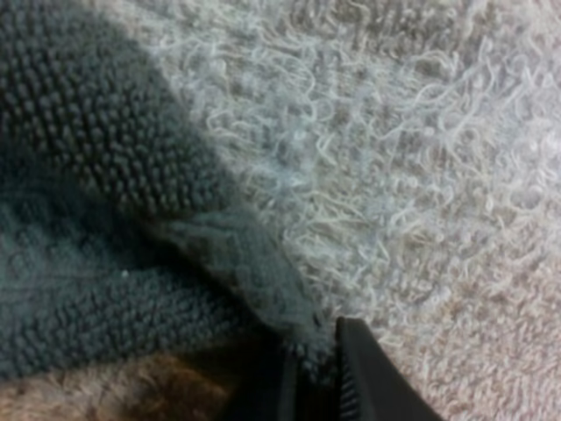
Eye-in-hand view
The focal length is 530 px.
i need the depth for the point at (530, 106)
around 13.0 cm
Checking: how far is the point at (337, 40) from the point at (535, 71)?
around 4.9 cm
camera to the point at (372, 101) distance pls
around 12.1 cm
Depth of the point at (334, 86) from the viewer?
around 12.0 cm
